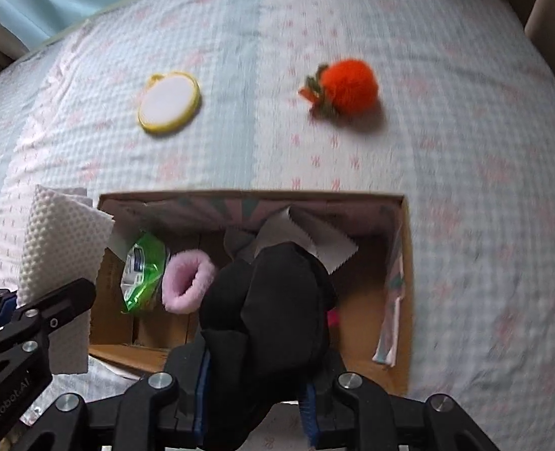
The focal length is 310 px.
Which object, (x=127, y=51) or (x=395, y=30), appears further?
(x=127, y=51)

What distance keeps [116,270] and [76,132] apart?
334 mm

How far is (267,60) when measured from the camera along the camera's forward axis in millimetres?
431

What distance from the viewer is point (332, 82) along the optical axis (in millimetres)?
342

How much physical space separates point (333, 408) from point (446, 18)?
1.983 ft

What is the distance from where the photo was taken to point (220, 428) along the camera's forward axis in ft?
0.275

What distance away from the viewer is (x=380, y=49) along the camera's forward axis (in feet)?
1.314

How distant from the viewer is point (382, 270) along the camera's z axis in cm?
31.3

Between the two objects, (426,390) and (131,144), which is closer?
(426,390)

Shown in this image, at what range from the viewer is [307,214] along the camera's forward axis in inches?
10.76

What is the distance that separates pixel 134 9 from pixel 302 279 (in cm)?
78.2

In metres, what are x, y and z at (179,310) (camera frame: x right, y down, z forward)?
(-0.100, 0.087, 0.299)

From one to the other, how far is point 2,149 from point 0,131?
0.097m

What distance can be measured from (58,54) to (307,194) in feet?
2.713

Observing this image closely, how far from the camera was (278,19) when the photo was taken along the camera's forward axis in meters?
0.452

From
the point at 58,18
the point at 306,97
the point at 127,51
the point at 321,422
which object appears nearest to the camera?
the point at 321,422

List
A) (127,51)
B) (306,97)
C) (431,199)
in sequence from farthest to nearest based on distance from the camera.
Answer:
1. (127,51)
2. (306,97)
3. (431,199)

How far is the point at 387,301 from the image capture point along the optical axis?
0.279 m

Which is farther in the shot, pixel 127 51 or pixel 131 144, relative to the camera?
pixel 127 51

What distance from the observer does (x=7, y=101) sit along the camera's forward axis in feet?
1.995

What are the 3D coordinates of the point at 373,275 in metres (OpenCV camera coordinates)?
(0.102, 0.052, 0.313)

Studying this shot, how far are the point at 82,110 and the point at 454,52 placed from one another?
0.667 meters

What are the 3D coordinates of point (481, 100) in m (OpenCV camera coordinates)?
(0.296, -0.183, 0.348)
